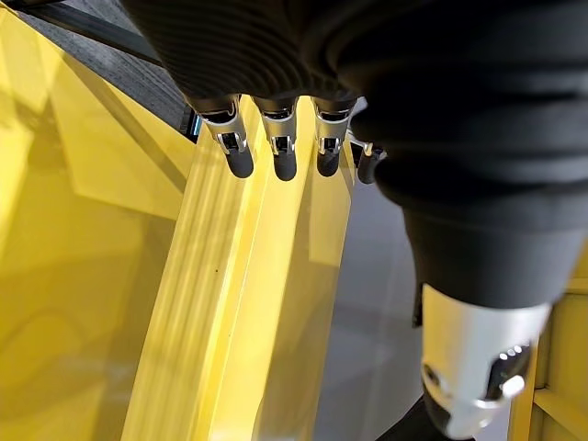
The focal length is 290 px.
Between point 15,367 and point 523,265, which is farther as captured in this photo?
point 15,367

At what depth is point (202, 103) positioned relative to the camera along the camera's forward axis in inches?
4.16

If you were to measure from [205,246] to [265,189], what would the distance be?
5.4cm

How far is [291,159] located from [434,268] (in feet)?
0.417

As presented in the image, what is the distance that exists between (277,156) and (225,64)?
0.294 ft

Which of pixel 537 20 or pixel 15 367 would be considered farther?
pixel 15 367

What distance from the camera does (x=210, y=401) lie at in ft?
0.545

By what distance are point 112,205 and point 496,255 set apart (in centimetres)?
58.0

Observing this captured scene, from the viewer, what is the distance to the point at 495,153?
4.5 centimetres

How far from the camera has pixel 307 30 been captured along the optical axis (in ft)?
0.178

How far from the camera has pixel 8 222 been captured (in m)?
0.372

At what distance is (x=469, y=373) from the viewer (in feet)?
0.213

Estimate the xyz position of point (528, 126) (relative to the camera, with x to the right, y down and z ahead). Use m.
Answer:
(0.034, -0.016, 0.043)

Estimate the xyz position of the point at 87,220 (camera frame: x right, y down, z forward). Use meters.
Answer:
(-0.341, -0.026, 0.463)

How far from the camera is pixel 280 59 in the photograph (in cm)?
7.4

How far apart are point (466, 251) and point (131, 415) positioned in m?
0.205

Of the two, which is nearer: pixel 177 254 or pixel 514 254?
pixel 514 254

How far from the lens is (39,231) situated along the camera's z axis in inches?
15.91

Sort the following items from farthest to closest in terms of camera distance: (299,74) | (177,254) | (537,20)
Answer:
1. (177,254)
2. (299,74)
3. (537,20)

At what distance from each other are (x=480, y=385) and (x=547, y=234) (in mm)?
39

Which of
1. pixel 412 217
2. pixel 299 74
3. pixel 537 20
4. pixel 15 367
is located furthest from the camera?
pixel 15 367

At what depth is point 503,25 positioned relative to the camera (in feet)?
0.127

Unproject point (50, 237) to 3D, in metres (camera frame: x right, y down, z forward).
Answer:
(-0.361, 0.001, 0.416)
